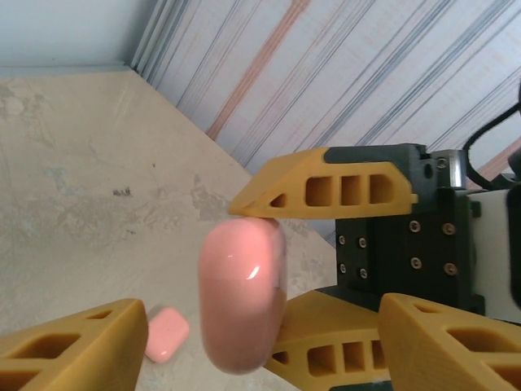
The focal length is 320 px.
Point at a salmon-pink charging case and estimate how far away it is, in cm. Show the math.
Location: (242, 252)
Endpoints: (242, 217), (242, 373)
Size in pixels = 373 - 217 = 156 px
Actual size ≈ 4.2 cm
Depth = focal length * actual size / size in pixels = 320 * 4.2 / 156 = 8.6 cm
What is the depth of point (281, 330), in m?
0.120
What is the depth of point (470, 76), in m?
0.606
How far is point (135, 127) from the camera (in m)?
0.616
